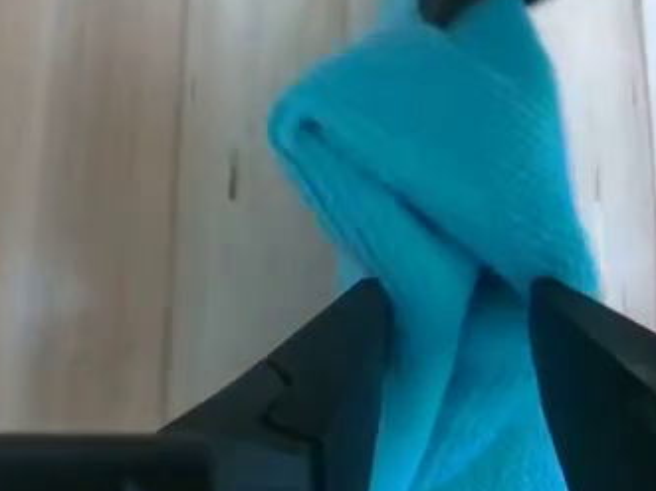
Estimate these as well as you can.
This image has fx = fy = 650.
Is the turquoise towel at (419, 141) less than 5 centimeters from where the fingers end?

yep

